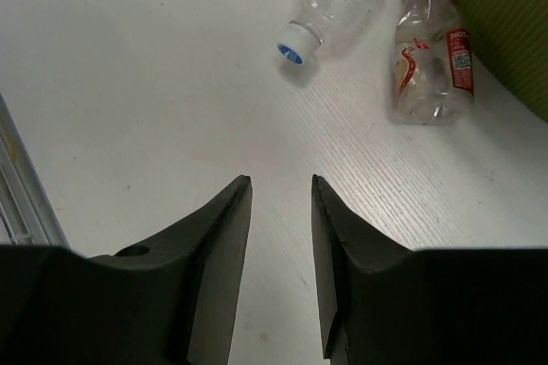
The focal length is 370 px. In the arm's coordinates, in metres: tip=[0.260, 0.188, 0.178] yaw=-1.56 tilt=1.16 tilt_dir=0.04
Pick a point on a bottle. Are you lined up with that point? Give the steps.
Bottle: pixel (433, 71)
Going straight down, the gripper lands at: (301, 218)
Offset right in the picture ≈ 0.105 m
Offset up in the picture ≈ 0.109 m
Picture right, in the arm's axes = (cos(yaw), sin(yaw)) = (cos(-1.56), sin(-1.56)) = (0.011, -1.000)
Picture up, in the arm's axes = (-sin(yaw), cos(yaw)) = (1.000, 0.011)
Move = offset right · picture right + offset up · picture up = 0.105 · (0.011, -1.000) + 0.109 · (1.000, 0.011) = (0.110, -0.104) m
Goal = tip + move = (0.260, 0.188) + (0.110, -0.104) = (0.370, 0.084) m
Length of the move = √(0.110² + (-0.104)²) = 0.151 m
Lined up (within 0.02 m)? 0.151 ≥ 0.02, so no
